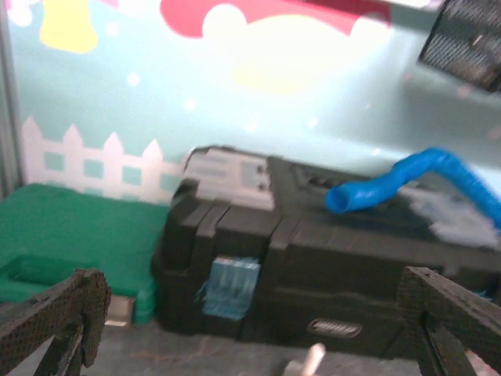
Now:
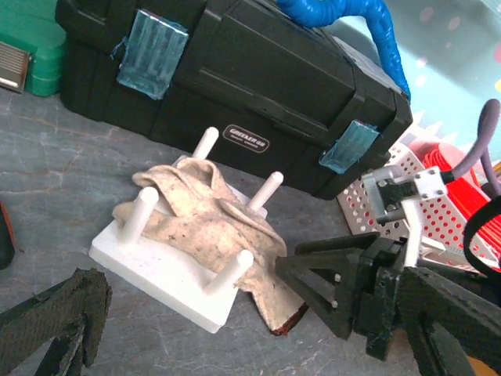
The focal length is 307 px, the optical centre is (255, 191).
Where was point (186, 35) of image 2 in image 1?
[257, 266]
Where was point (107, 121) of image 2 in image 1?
[199, 332]
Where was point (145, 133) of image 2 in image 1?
[234, 337]
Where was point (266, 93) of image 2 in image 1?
[345, 291]
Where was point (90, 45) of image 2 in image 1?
[178, 291]
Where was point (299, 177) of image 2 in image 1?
[401, 349]
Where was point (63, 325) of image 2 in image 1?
on the gripper
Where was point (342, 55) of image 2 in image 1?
[416, 225]
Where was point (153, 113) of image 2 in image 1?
[238, 323]
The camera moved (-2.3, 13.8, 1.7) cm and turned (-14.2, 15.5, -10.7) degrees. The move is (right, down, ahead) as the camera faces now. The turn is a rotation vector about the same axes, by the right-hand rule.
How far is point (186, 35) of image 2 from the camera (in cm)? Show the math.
Match in image 1: (257, 266)
Lens distortion: small
With the camera's turn undone = (257, 266) rotated by (14.2, -15.5, 10.7) degrees = (166, 181)
Disparity in y = 181 - 35 = 146 px
Pixels from centre = 181 - 191 = -10 px
Depth = (focal length * move down - pixels from centre * move ahead) / disparity = (307 * 13.8 - (-10) * 1.7) / 146 = (4236.6 - (-17)) / 146 = 4253.6 / 146 = 29.1 cm
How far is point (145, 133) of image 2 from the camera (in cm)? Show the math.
Match in image 1: (234, 337)
Lens distortion: small
With the camera's turn undone = (234, 337) rotated by (14.2, -15.5, 10.7) degrees = (132, 244)
Disparity in y = 244 - 133 = 111 px
Pixels from centre = 244 - 191 = 53 px
Depth = (focal length * move down - pixels from centre * move ahead) / disparity = (307 * 13.8 - 53 * 1.7) / 111 = (4236.6 - 90.1) / 111 = 4146.5 / 111 = 37.4 cm
